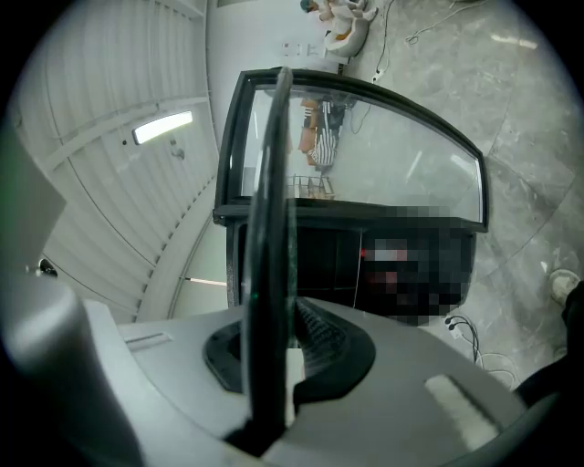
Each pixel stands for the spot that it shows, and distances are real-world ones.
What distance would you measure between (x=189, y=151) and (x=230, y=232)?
3.018 meters

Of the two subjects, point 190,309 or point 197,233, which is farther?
point 197,233

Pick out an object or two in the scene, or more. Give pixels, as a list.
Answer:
- clear glass shelf pane (271, 228)

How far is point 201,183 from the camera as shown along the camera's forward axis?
2.694 meters

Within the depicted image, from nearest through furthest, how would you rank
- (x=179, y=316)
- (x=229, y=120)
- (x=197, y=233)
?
(x=229, y=120), (x=179, y=316), (x=197, y=233)

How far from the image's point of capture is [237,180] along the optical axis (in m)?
0.250

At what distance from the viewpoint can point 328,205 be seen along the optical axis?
0.261 meters

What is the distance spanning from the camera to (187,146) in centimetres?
199.0

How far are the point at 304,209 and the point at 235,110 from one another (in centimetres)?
26.0

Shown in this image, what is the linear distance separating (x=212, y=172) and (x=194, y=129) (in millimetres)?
1196

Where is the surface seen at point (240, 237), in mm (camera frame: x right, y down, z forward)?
(-123, 17, 303)

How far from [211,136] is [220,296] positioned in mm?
3289

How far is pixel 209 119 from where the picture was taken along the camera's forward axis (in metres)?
2.210

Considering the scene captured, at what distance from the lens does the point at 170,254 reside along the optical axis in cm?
171.5

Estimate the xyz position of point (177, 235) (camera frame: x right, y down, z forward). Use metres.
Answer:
(-2.001, 0.097, 1.950)

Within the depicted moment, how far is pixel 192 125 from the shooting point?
1930 millimetres

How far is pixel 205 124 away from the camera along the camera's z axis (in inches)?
88.95

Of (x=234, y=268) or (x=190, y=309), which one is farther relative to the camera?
(x=190, y=309)
